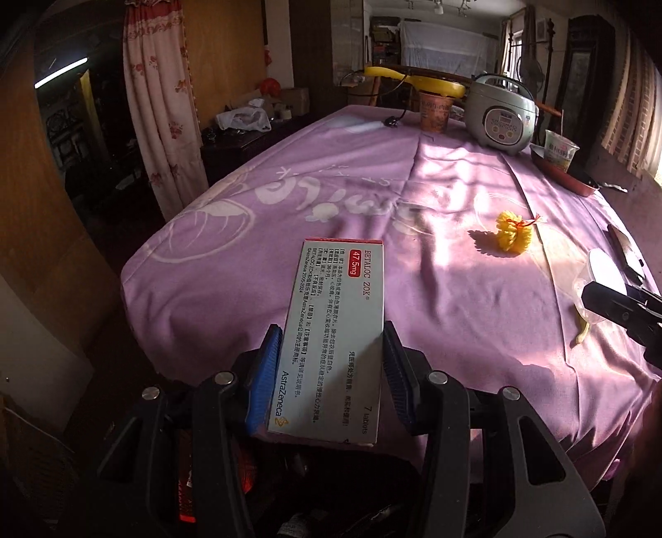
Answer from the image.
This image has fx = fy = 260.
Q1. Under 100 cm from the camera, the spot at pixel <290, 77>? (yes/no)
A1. No.

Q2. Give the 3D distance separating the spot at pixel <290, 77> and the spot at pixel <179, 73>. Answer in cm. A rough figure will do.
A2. 122 cm.

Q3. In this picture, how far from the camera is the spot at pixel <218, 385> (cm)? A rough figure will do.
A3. 7 cm.

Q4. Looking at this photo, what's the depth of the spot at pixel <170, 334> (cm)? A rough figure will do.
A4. 20 cm.

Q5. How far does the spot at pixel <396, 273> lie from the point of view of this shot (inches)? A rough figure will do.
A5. 10 in.

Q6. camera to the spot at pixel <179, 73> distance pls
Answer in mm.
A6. 1126 mm.

